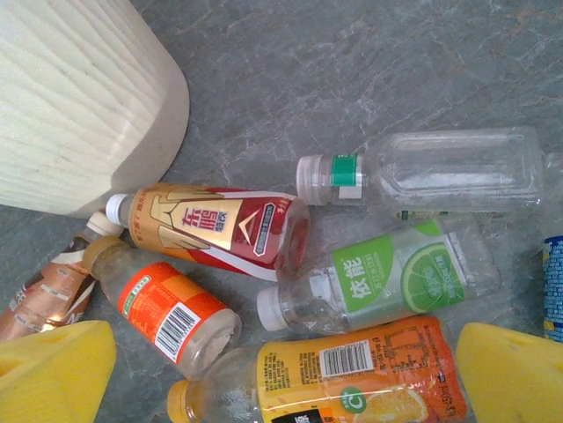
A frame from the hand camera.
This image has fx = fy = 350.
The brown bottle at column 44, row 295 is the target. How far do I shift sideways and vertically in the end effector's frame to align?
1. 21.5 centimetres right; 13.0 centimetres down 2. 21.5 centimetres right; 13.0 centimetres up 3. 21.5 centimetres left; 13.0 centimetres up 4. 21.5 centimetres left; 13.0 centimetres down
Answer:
4
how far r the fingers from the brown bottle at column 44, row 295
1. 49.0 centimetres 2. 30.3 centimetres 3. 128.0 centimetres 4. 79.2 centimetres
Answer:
2
